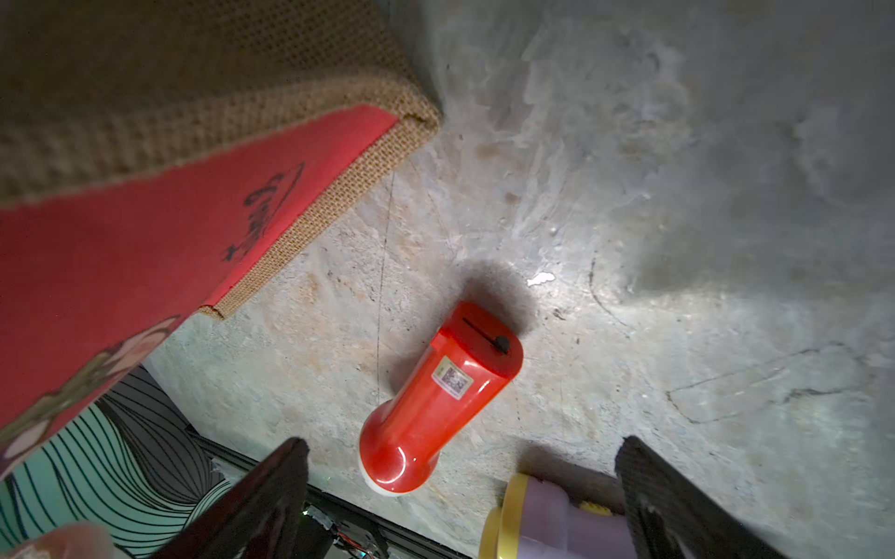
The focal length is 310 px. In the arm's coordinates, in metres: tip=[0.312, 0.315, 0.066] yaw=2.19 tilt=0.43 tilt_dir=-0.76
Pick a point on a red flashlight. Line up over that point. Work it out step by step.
Red flashlight: at (439, 396)
Where the gripper would land: (495, 368)
Error right in the picture ≈ -0.021 m
Error up in the picture ≈ -0.018 m
Picture right, in the arm's axes = (cos(yaw), sin(yaw)) = (cos(2.19), sin(2.19)) = (-0.580, 0.814)
Picture up, in the arm's axes = (-sin(yaw), cos(yaw)) = (-0.814, -0.580)
Move = error right · picture right + error up · picture up = -0.021 · (-0.580, 0.814) + (-0.018) · (-0.814, -0.580) = (0.027, -0.007) m
New position = tip + move = (0.312, 0.315) + (0.027, -0.007) = (0.339, 0.308) m
Length of the move = √(0.027² + (-0.007)²) = 0.028 m
Lined up already (within 0.02 m)? 0.028 ≥ 0.02, so no
